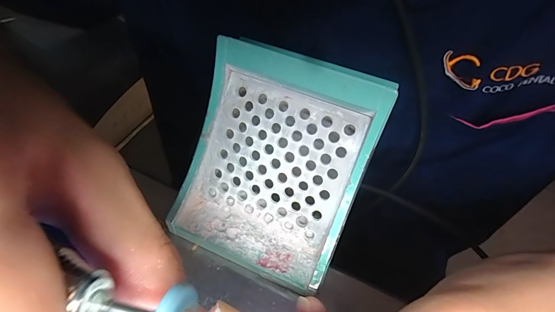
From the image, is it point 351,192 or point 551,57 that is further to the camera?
point 551,57

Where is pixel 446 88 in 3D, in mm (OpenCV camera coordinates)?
(124, -49, 232)

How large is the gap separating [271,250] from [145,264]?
6.8 centimetres

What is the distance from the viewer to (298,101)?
134mm

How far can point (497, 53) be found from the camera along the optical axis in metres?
0.201

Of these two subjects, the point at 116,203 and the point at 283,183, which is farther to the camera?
the point at 283,183

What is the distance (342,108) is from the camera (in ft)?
0.422

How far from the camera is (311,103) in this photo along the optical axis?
0.132 m

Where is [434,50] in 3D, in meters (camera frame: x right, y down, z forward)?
(0.107, -0.072, 0.216)

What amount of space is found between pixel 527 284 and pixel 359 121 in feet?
0.239

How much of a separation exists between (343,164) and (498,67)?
149 millimetres

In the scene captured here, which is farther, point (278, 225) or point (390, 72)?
point (390, 72)

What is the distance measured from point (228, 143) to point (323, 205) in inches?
2.01

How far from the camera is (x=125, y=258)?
3.08 inches

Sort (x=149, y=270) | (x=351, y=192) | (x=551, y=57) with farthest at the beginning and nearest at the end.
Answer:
1. (x=551, y=57)
2. (x=351, y=192)
3. (x=149, y=270)

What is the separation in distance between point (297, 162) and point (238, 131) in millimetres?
30

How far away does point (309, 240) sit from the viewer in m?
0.141

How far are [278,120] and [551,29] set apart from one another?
17.6 cm

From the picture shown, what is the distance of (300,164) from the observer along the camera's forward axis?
0.450 feet

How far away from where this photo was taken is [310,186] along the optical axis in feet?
0.451

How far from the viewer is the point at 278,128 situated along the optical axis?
138mm

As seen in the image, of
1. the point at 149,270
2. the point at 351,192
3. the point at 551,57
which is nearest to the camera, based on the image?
the point at 149,270

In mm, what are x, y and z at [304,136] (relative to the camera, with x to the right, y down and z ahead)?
(11, -8, 135)
